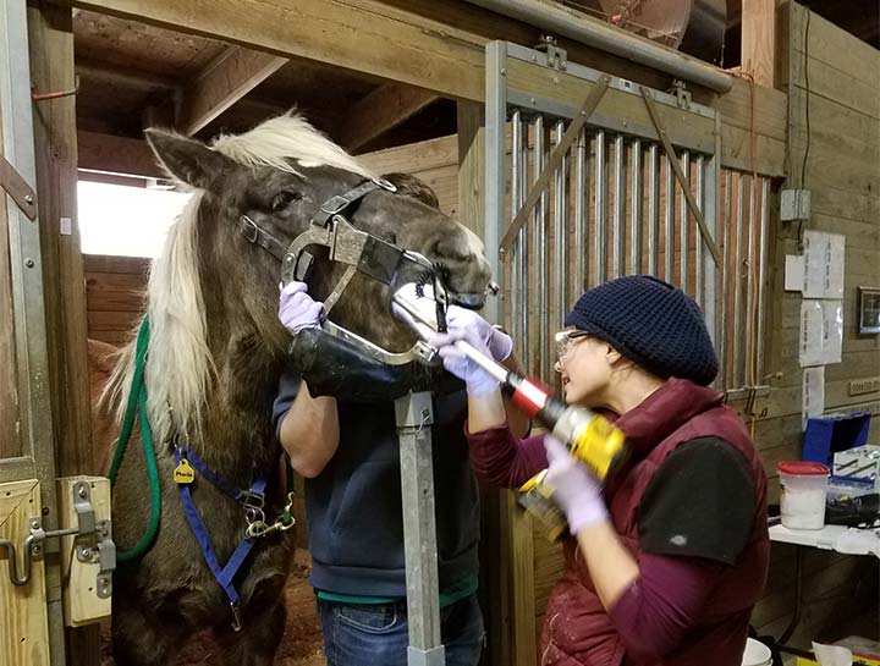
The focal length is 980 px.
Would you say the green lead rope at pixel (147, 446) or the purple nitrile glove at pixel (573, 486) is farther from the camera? the green lead rope
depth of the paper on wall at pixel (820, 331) around 4.30 metres
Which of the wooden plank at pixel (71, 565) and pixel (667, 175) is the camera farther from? pixel (667, 175)
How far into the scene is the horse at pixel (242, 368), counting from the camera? around 2.32 metres
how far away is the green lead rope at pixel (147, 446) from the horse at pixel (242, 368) around 0.30 metres
